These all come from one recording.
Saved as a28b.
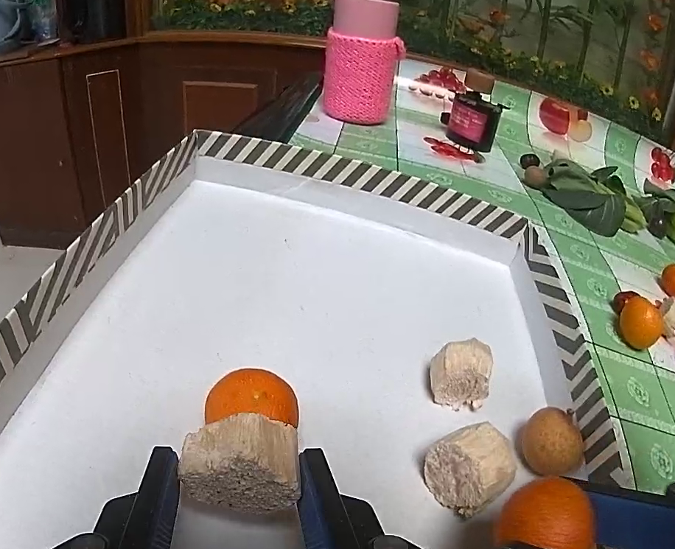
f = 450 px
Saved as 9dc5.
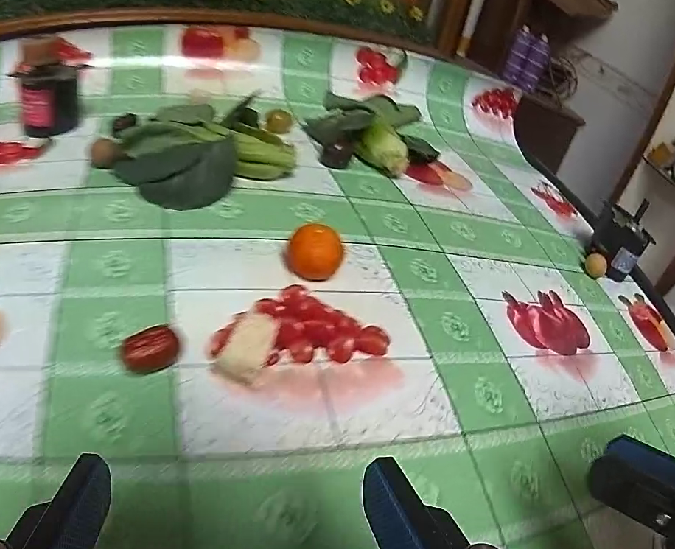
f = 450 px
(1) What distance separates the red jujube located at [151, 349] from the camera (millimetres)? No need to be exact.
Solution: 179 millimeters
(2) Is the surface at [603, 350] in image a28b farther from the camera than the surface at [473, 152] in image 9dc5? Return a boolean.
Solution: false
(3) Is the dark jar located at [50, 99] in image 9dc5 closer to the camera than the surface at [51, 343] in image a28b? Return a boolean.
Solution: false
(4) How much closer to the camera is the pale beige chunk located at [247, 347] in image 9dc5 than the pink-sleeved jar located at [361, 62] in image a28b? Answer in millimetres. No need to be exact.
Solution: 263 millimeters
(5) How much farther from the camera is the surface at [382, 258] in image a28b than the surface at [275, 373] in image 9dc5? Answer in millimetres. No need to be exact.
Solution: 55 millimeters
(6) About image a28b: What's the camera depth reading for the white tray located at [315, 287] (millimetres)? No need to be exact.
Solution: 225 millimeters
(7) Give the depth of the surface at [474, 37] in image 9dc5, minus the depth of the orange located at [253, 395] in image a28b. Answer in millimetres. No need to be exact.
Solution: 1361 millimeters
